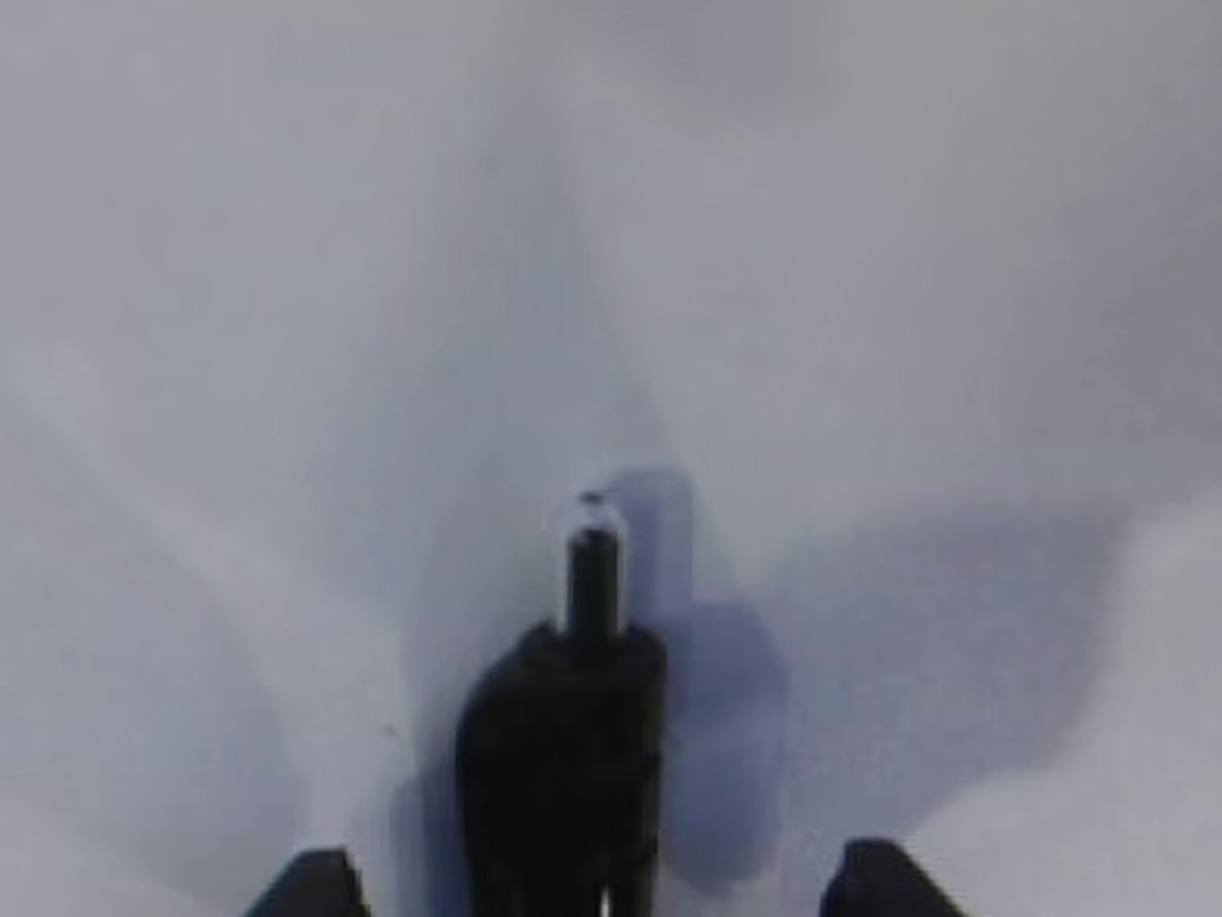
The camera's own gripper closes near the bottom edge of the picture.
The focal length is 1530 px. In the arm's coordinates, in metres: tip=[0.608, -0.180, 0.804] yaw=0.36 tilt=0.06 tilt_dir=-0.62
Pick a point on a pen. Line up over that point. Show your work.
Pen: pixel (562, 725)
Going straight down, the gripper lands at: (582, 890)
Gap right in the image ≈ -0.001 m
Gap up in the image ≈ 0.017 m
Image right, in the arm's axes = (cos(yaw), sin(yaw)) = (cos(0.36), sin(0.36)) = (0.936, 0.352)
Image up, in the arm's axes = (-sin(yaw), cos(yaw)) = (-0.352, 0.936)
Move = gap right × image right + gap up × image up = -0.001 × (0.936, 0.352) + 0.017 × (-0.352, 0.936) = (-0.007, 0.016) m
Target = tip + move = (0.608, -0.180) + (-0.007, 0.016) = (0.601, -0.164) m
Length of the move = √((-0.007)² + 0.016²) = 0.017 m
Already lined up (within 0.02 m)? 0.017 < 0.02, so yes
